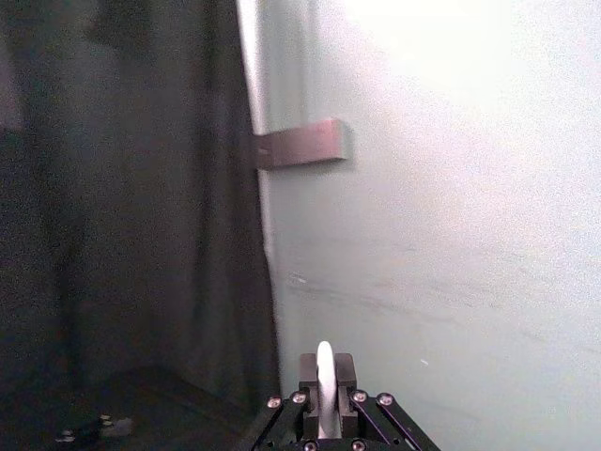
measured depth of point x=96, y=159 = 79.1 centimetres
point x=541, y=86 depth (from camera) = 59.4 centimetres
point x=276, y=330 z distance from camera = 101.1 centimetres
distance camera to point x=392, y=185 = 77.3 centimetres
point x=557, y=18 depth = 57.3 centimetres
depth excess of point x=100, y=219 over point x=502, y=246 = 15.4 centimetres
3D distance between point x=502, y=246 and point x=276, y=330 = 60.8 centimetres
